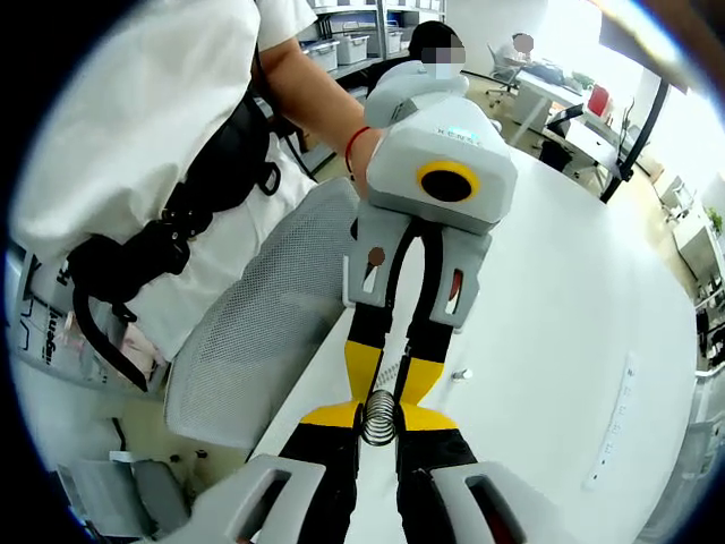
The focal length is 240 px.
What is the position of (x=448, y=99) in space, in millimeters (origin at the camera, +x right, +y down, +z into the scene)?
(35, -90, 82)

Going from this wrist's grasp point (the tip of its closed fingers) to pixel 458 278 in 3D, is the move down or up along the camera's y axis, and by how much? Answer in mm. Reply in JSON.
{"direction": "up", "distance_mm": 69}

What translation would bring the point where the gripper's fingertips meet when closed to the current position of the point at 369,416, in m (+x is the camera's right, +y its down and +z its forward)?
(-0.006, -0.004, -0.026)

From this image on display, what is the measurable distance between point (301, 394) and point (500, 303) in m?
0.35

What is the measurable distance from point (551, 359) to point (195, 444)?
64.18 inches

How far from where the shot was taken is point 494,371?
1.045 ft

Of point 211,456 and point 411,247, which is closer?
point 411,247

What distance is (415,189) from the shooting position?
0.10 metres

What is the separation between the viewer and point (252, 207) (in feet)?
0.66

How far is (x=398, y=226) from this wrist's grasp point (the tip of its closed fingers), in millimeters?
100

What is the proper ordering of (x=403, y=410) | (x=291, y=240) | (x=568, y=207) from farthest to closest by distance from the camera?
(x=568, y=207)
(x=291, y=240)
(x=403, y=410)

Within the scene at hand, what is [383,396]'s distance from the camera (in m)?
0.11

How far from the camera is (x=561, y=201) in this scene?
0.44m

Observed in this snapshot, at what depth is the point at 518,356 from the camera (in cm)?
32.3

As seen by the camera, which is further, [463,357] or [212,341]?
[463,357]

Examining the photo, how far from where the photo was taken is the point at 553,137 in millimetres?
1674

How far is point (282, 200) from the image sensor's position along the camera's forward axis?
24.9 centimetres

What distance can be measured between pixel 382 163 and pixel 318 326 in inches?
12.84

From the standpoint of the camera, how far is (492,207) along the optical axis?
0.10m

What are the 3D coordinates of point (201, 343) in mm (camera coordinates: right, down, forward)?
(-214, 66, 237)

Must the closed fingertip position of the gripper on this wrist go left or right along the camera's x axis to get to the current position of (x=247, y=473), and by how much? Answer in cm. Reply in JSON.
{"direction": "left", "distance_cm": 3.9}

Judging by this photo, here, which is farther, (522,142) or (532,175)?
(522,142)

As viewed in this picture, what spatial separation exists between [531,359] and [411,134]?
1.251 feet

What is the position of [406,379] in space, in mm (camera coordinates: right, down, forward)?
(19, 52, 133)

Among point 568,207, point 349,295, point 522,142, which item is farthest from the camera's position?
point 522,142

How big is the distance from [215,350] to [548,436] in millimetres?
518
